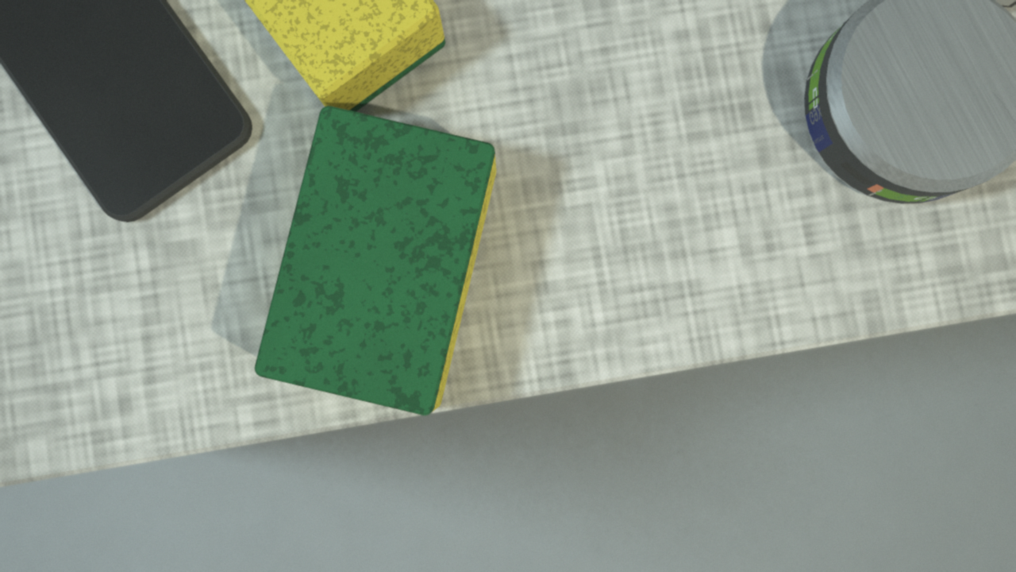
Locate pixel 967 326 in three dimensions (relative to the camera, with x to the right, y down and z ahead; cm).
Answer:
(68.4, 6.1, 127.8)

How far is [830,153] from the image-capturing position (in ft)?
1.157

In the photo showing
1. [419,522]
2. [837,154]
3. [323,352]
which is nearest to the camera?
[323,352]

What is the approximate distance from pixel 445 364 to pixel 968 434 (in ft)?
3.889

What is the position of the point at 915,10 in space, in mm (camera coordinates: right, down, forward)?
(159, -108, 336)

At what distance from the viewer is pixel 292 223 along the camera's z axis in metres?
0.325

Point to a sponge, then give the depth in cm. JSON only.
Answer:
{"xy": [378, 261], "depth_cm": 32.4}

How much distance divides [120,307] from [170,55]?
4.27 inches

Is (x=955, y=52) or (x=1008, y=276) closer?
(x=955, y=52)

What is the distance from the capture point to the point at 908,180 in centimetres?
33.3

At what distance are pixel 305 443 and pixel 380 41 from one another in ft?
3.344

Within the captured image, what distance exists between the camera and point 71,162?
36.0 centimetres

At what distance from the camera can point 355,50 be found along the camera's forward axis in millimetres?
332

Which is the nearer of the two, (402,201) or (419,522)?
(402,201)

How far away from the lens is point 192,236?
365mm

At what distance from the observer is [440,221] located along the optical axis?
12.79 inches

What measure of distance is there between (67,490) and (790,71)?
1.239m

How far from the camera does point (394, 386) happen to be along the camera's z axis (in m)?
0.320
